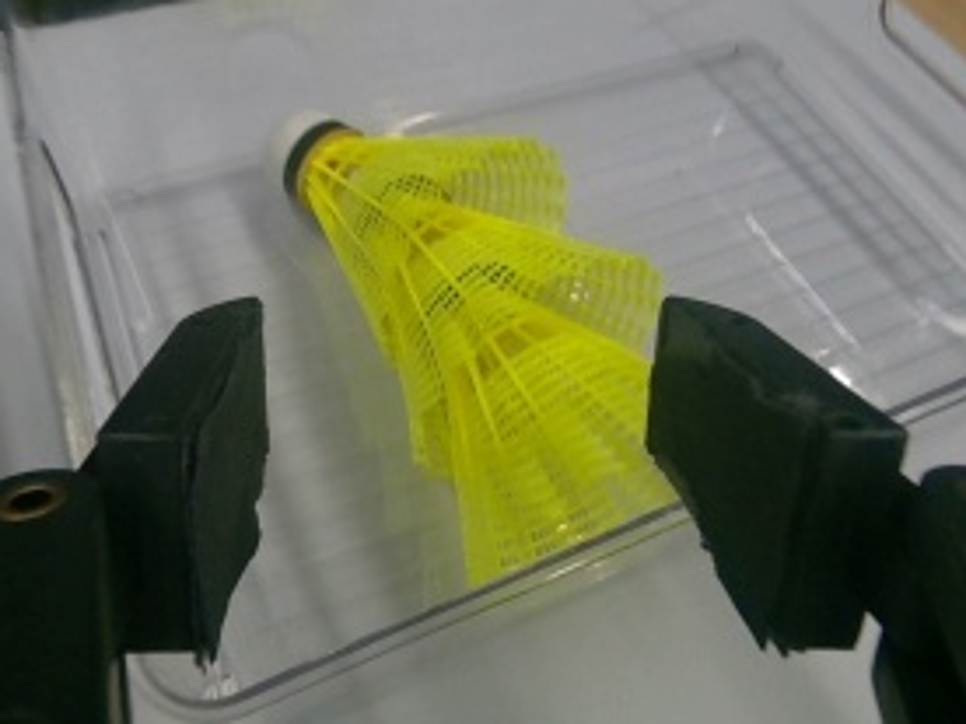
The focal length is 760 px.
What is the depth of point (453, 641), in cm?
16.8
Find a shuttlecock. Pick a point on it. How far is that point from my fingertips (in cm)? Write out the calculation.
Where the fingertips would meet: at (454, 348), depth ~ 11.2 cm
Shuttlecock: at (512, 313), depth ~ 15.1 cm
Ahead = object depth - fingertip depth = 15.1 - 11.2 = 3.9 cm
Right of the fingertips ~ 1.5 cm
Down from the fingertips ~ -0.5 cm
Total distance = sqrt(ahead**2 + right**2 + down**2) = sqrt(3.9**2 + 1.5**2 + (-0.5)**2) = 4.2 cm
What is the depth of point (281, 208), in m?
0.228
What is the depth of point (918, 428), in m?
0.206
